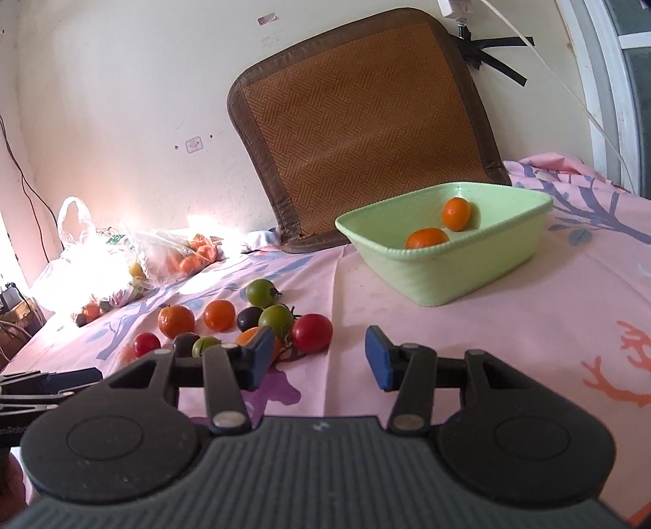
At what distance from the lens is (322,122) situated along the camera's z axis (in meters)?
0.439

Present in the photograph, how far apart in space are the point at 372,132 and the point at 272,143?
161mm

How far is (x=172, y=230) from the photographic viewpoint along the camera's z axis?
0.520 meters

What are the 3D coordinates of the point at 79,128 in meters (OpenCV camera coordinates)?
(-0.553, -0.307, 0.491)

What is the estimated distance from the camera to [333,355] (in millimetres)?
196

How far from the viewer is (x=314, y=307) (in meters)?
0.265

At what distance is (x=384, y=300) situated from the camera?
0.242 metres

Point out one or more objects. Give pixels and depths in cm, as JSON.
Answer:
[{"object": "basket", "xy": [444, 261], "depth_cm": 18.2}, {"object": "red tomato", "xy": [311, 333], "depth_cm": 19.9}]

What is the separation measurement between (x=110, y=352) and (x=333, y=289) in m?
0.272

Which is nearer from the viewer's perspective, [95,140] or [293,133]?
[293,133]

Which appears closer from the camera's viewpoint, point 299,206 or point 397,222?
point 397,222

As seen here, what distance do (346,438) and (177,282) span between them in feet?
1.571

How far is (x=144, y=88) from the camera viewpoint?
450mm

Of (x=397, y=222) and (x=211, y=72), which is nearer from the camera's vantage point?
(x=397, y=222)

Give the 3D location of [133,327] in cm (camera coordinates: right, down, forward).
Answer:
(-22.0, 7.9, 30.9)

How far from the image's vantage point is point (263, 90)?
426 millimetres

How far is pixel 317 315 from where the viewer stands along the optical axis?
208 mm

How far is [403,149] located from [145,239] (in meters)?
0.454
